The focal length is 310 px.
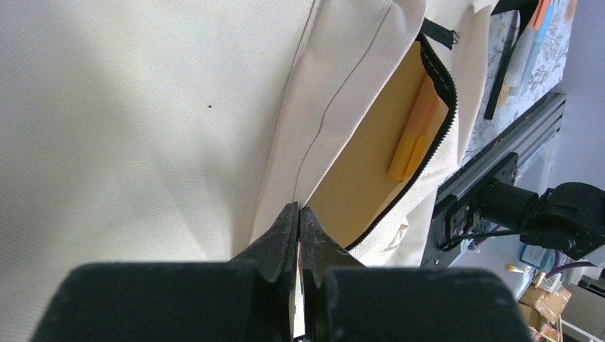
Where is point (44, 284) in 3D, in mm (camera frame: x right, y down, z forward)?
(-124, 53, 144)

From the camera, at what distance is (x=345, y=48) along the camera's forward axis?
185 millimetres

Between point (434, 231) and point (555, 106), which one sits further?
point (555, 106)

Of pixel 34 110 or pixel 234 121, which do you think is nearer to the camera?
pixel 34 110

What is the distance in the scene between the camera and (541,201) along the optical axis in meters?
0.411

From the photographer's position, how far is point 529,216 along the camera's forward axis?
0.411 m

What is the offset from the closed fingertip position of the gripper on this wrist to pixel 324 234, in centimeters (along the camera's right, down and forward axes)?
(0.9, 0.1, -4.6)

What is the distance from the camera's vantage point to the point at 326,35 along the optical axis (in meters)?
0.184

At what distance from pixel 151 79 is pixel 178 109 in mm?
19

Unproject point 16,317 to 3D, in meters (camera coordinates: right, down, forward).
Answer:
(-0.145, 0.072, 0.153)

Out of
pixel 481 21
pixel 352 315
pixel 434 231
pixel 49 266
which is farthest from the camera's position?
pixel 434 231

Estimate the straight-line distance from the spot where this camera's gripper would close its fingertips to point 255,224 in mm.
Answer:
67

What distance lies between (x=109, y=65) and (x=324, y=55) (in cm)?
11.4

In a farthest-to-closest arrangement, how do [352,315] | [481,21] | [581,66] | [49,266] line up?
[581,66]
[481,21]
[49,266]
[352,315]

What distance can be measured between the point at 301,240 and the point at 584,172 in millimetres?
796

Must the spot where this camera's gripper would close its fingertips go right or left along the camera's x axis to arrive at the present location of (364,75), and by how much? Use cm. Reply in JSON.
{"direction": "right", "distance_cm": 3.9}

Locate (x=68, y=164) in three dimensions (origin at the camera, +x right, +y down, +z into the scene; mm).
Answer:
(-101, -4, 131)

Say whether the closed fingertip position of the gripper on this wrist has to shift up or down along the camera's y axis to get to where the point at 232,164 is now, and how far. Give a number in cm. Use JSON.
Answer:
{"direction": "up", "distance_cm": 2.4}

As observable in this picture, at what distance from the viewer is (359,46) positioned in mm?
186

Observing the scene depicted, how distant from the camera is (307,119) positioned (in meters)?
0.187

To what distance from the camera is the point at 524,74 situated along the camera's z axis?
1.386ft

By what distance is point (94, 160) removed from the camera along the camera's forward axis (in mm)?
136

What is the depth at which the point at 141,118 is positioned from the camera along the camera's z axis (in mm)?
143

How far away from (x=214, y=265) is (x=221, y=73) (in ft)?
0.485

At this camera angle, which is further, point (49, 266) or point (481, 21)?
point (481, 21)

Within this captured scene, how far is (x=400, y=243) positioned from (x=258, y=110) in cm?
22.9

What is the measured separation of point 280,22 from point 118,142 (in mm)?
108
